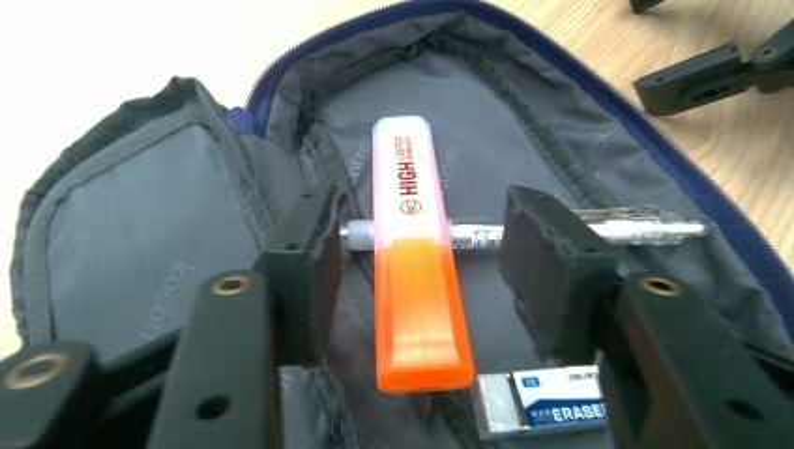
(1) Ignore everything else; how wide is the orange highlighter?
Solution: 0.9 inches
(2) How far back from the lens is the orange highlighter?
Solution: 3.9 inches
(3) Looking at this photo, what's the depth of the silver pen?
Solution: 6.0 inches
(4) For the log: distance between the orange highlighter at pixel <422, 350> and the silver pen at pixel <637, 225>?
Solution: 4.1 inches
